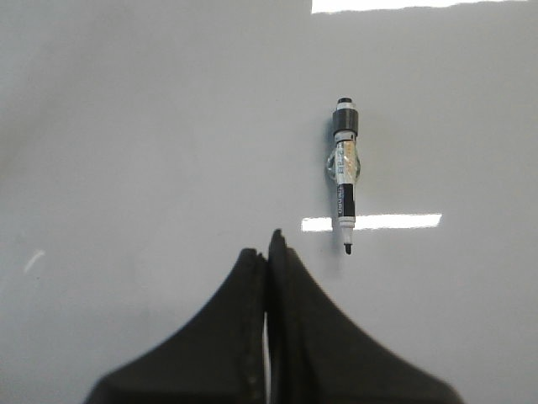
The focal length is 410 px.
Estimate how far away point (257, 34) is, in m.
0.398
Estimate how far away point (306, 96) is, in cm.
38.8
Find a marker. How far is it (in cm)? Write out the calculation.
Pixel: (346, 115)
Endpoints: (344, 97), (349, 253)
Size in pixels = sqrt((349 - 344)^2 + (253 - 97)^2) = 156 px
Physical size ≈ 13.5 cm
Distance = focal length * physical size / size in pixels = 410 * 13.5 / 156 = 35.5 cm
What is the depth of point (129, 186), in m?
0.374
